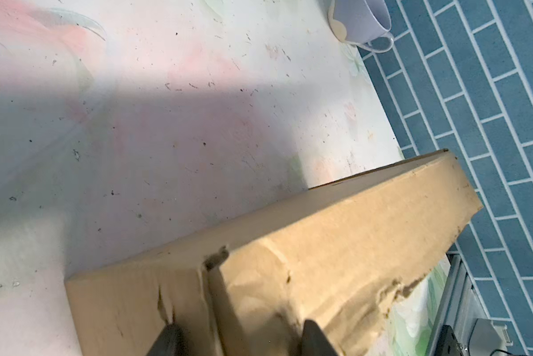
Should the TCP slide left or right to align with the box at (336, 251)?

The answer is right.

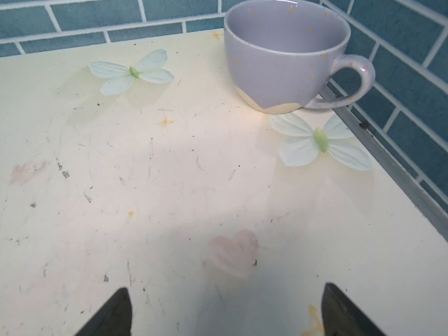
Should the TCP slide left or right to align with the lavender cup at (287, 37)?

The answer is right.

